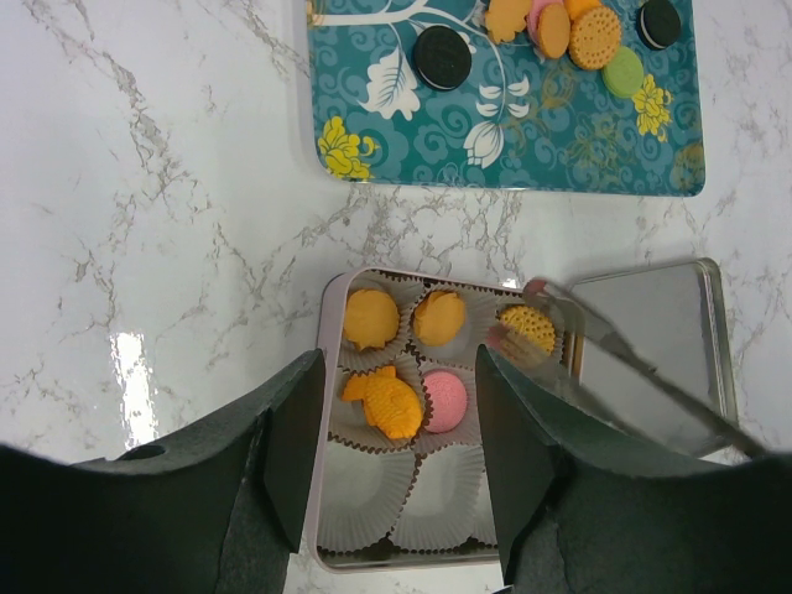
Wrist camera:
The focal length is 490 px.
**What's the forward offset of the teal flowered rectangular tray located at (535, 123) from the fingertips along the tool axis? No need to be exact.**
29 cm in the pointing direction.

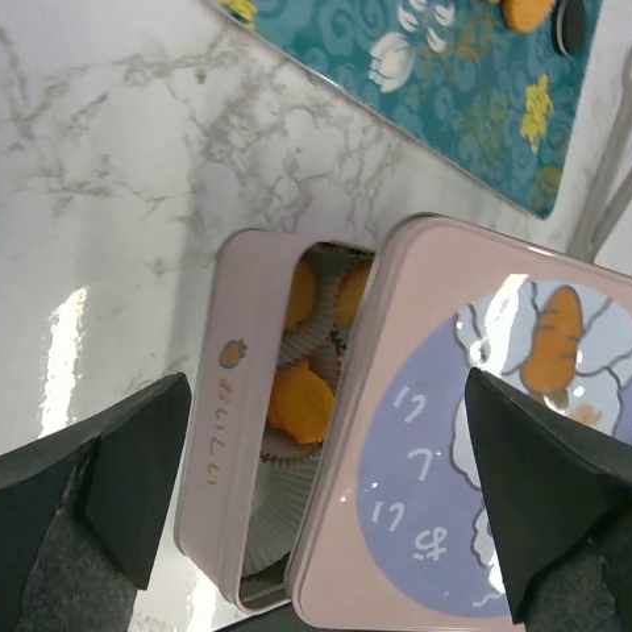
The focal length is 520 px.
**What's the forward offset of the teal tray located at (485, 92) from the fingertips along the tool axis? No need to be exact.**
29 cm in the pointing direction.

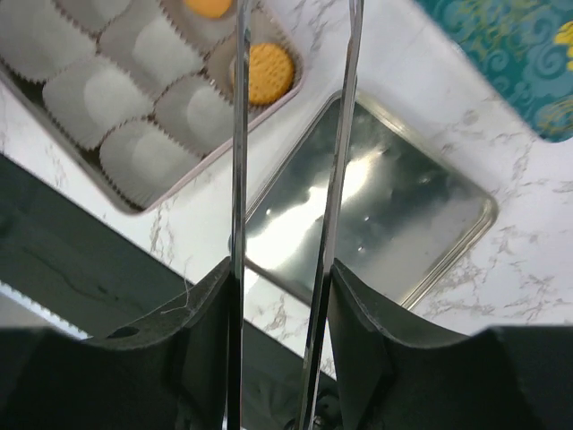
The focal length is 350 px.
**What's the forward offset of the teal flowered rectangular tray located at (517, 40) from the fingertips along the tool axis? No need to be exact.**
21 cm in the pointing direction.

